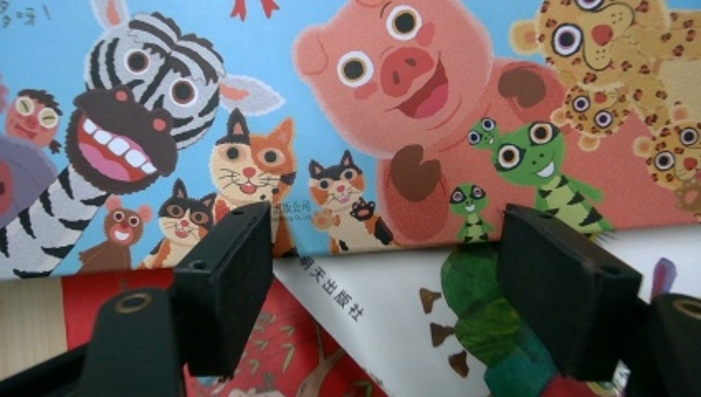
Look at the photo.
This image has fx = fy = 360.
Tell me the distance between the camera and pixel [404, 103]. A rough figure will do. -> 10 cm
How far away does pixel [405, 52] sit from the point where this was shot? A rough figure will do. -> 10 cm
Which one is more distant from the lens: pixel [354, 229] or pixel [587, 286]? -> Pixel [354, 229]
